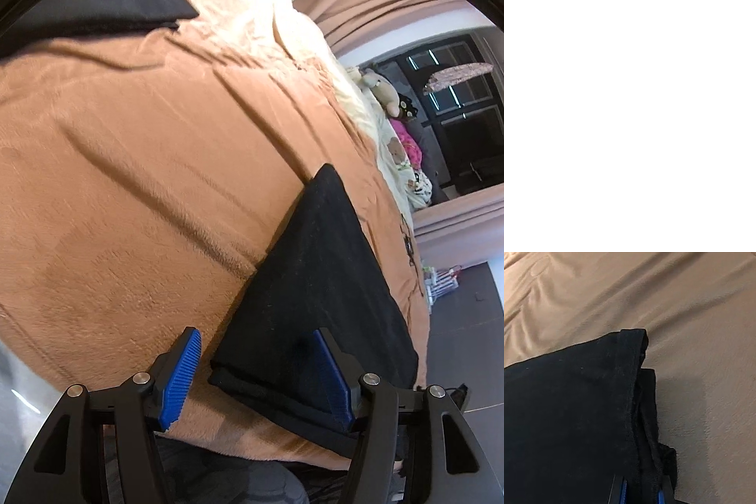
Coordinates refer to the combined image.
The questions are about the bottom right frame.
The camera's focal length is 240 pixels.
* **the spot at [539, 407] distance from viewpoint:** 178 mm
* **depth to the spot at [615, 455]:** 136 mm
* **camera-to-spot at [701, 496] distance:** 138 mm
* **the spot at [741, 334] z-depth:** 195 mm
* **the spot at [580, 418] camera distance:** 160 mm
* **less depth (the spot at [545, 398] vs the spot at [517, 480]):** The spot at [517, 480]
* **dist the spot at [615, 455] to the spot at [741, 334]:** 145 mm
